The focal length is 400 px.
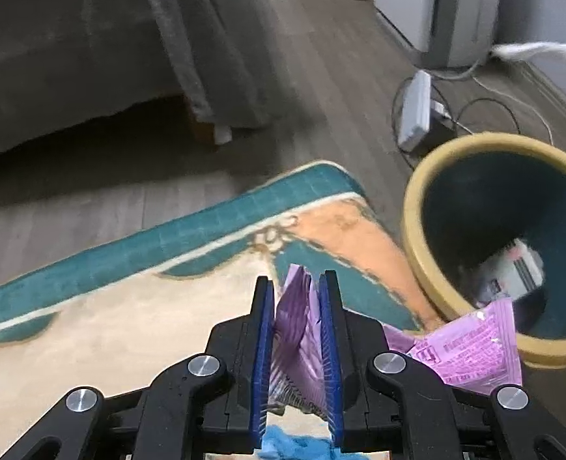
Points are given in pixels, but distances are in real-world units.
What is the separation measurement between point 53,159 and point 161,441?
948 mm

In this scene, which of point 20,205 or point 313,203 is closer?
point 313,203

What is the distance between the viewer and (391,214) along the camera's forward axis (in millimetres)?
674

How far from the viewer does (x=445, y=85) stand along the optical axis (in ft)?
3.001

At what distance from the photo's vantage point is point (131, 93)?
0.666m

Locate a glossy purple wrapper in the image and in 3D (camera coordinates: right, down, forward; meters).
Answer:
[462, 343], at (0.068, 0.045, 0.140)

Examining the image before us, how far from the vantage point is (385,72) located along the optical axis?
3.170 ft

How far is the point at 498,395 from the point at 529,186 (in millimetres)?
429

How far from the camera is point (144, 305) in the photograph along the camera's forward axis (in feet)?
1.082

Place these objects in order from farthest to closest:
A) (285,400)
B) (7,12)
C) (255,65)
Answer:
(255,65) → (7,12) → (285,400)

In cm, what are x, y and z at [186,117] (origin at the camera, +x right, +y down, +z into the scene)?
(-22.6, -25.7, 88.7)

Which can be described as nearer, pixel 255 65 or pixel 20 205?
pixel 20 205

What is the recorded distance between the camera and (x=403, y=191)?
706 millimetres

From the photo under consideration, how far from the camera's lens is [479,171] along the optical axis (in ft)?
1.328

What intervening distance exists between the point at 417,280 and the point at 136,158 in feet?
2.211

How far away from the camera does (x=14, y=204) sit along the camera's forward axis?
2.447ft

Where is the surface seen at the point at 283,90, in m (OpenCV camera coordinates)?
(0.000, -0.335, 0.931)

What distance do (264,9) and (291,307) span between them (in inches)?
56.26

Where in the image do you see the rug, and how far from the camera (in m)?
(90, 346), 0.309 m
